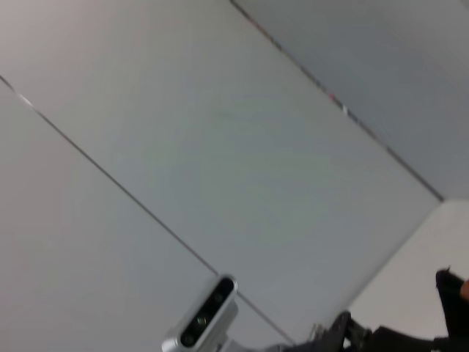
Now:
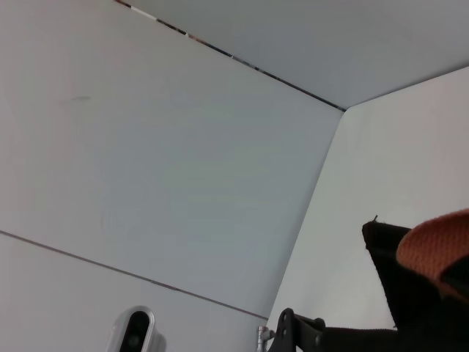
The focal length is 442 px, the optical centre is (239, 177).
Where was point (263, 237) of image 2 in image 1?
[328, 284]
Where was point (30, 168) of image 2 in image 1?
[167, 153]
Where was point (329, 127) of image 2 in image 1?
[423, 212]
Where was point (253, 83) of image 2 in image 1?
[368, 150]
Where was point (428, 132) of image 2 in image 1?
out of view
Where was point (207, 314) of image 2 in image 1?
[255, 330]
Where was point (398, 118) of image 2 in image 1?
out of view
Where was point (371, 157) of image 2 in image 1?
[454, 249]
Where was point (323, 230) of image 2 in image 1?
[386, 298]
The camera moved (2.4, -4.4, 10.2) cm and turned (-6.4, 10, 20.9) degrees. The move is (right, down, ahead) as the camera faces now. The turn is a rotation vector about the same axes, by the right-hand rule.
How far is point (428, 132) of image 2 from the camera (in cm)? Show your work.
Match in image 1: out of view, so can't triangulate
Depth by eye ≈ 55.6 cm
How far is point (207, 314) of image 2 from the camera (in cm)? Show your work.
Match in image 1: (255, 330)
Lens distortion: small
With the camera's turn undone = (255, 330) rotated by (6.4, -10, -20.9) degrees = (223, 276)
Parallax in y = 276 − 314 = -38 px
Pixels from centre = 276 − 177 = 99 px
Depth = (focal length × move down − pixels from centre × move ahead) ÷ parallax = (442 × (-4.4) − 99 × 10.2) ÷ (-38) = (-1944.8 − 1009.8) ÷ (-38) = -2954.6 ÷ (-38) = 77.8 cm
